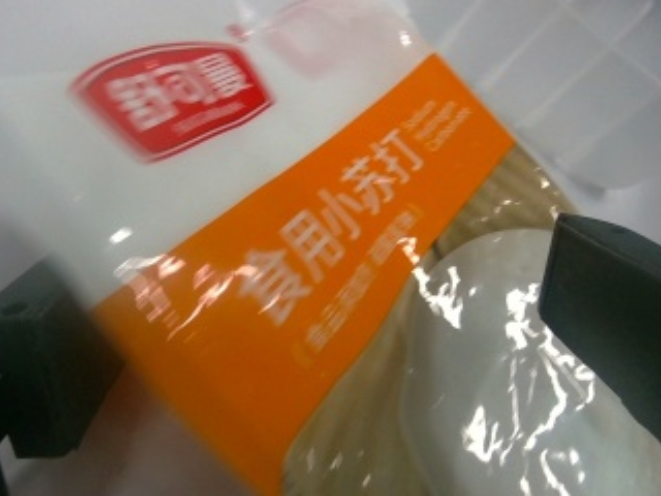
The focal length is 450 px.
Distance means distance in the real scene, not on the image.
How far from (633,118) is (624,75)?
0.80 inches

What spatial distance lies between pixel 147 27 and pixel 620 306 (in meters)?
0.150

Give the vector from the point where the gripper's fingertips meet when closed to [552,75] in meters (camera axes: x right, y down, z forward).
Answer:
(0.093, -0.069, 0.084)

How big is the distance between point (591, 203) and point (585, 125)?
38 mm

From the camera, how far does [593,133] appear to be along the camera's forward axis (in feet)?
0.660

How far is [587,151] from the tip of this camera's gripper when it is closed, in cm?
16.0

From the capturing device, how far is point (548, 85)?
196 mm

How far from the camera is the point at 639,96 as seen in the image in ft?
0.593

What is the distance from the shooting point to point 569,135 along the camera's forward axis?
207 millimetres

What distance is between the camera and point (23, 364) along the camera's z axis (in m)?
0.061

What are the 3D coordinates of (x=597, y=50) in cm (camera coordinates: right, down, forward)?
(10.4, -7.7, 17.7)

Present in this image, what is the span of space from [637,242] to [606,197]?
0.164 meters

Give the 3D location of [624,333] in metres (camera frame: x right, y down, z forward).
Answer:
(0.050, 0.015, 0.078)

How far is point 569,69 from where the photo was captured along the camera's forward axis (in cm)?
18.7

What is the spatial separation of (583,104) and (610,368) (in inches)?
5.97

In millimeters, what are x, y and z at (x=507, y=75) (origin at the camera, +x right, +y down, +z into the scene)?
(78, -77, 201)

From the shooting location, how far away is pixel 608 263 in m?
0.080

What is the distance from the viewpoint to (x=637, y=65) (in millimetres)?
173

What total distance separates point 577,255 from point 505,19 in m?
0.141

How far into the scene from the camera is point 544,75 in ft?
0.635
